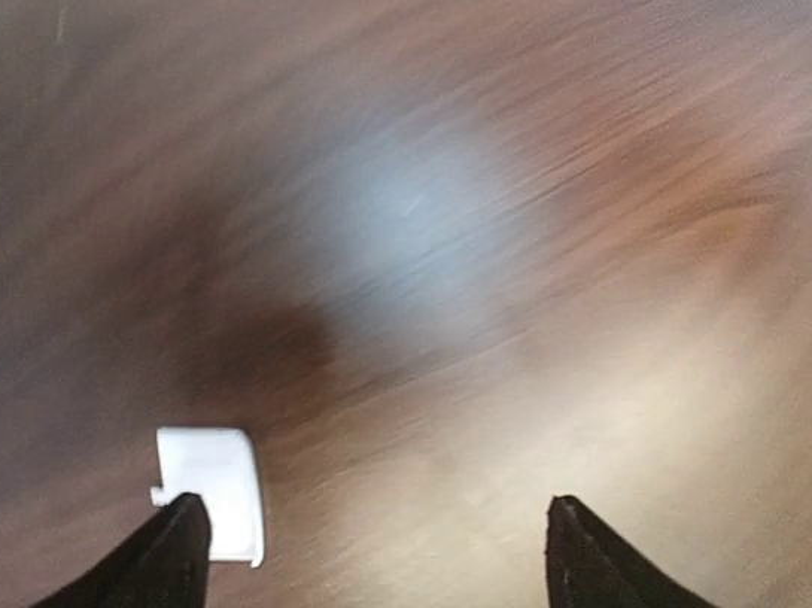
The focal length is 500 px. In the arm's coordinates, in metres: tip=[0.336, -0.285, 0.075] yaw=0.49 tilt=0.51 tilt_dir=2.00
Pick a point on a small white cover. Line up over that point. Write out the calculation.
Small white cover: pixel (207, 462)
Where the gripper would land: (369, 441)
Offset right in the picture ≈ -0.054 m
Offset up in the picture ≈ -0.008 m
Picture right, in the arm's axes = (cos(yaw), sin(yaw)) = (cos(0.49), sin(0.49)) = (0.882, 0.471)
Picture up, in the arm's axes = (-sin(yaw), cos(yaw)) = (-0.471, 0.882)
Move = offset right · picture right + offset up · picture up = -0.054 · (0.882, 0.471) + (-0.008) · (-0.471, 0.882) = (-0.044, -0.032) m
New position = tip + move = (0.336, -0.285) + (-0.044, -0.032) = (0.292, -0.317) m
Length of the move = √((-0.044)² + (-0.032)²) = 0.054 m
Already lined up (within 0.02 m)? 0.054 ≥ 0.02, so no
